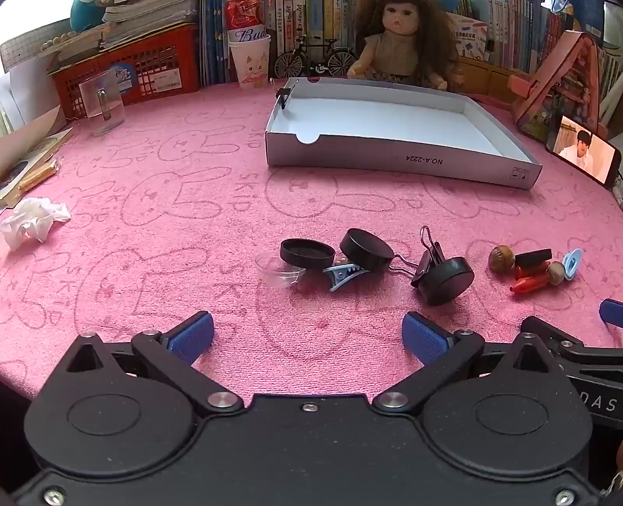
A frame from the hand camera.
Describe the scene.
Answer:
A black gripper with blue pads faces a surface covered by a pink cloth with embossed rabbit shapes. Small items, including round black pieces and clips, lie in front of a shallow white-lined box. Behind it are a long-haired doll, a miniature bicycle, a paper cup, a red basket and rows of books.
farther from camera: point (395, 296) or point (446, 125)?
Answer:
point (446, 125)
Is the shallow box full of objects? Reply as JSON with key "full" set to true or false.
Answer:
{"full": false}
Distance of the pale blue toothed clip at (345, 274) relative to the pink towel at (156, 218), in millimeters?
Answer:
163 millimeters
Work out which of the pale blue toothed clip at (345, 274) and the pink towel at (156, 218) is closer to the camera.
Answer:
the pale blue toothed clip
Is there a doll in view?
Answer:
Yes, behind the shallow box.
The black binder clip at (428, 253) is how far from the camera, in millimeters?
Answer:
176 millimeters
